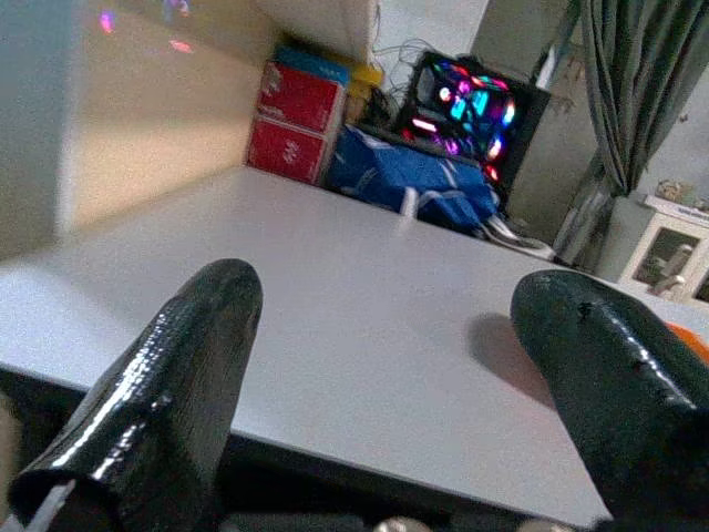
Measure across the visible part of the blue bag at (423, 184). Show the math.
Physical size ≈ 37.4 cm
Edge pixels: (334, 157), (498, 207)
Apparent size = √((498 − 334)² + (207 − 157)²) = 171 px
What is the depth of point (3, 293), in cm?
26.8
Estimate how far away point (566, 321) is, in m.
0.08
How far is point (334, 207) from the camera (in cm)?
76.2
